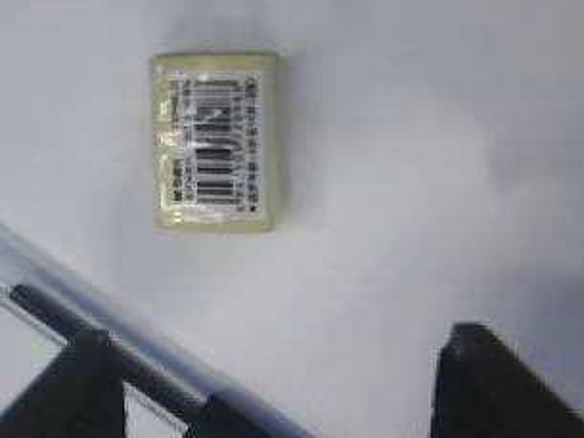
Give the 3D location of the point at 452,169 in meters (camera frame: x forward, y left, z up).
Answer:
(0.167, -0.029, 0.009)

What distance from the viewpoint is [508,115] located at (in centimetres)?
16.4

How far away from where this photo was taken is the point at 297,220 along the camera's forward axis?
0.574 feet

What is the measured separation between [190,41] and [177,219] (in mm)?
33

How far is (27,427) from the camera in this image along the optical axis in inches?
3.62

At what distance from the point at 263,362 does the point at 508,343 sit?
0.05 meters

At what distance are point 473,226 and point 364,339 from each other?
2.9cm

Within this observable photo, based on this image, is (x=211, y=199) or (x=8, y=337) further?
(x=8, y=337)

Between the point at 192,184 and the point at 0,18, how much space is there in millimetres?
52

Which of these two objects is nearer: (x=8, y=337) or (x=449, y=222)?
(x=449, y=222)

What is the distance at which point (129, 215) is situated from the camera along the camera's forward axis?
181 mm

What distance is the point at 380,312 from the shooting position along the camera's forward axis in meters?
0.17

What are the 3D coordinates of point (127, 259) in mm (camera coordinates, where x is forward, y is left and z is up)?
(183, 32, -8)

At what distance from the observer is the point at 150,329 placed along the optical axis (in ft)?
0.61

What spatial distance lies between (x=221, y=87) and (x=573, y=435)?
91 mm

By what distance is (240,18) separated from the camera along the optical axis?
6.67 inches

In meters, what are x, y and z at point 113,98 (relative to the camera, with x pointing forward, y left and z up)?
(0.177, 0.034, 0.023)

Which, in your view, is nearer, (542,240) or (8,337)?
(542,240)

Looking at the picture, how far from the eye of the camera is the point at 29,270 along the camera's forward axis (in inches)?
7.30

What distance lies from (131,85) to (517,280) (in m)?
0.08

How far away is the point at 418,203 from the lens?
0.17 m
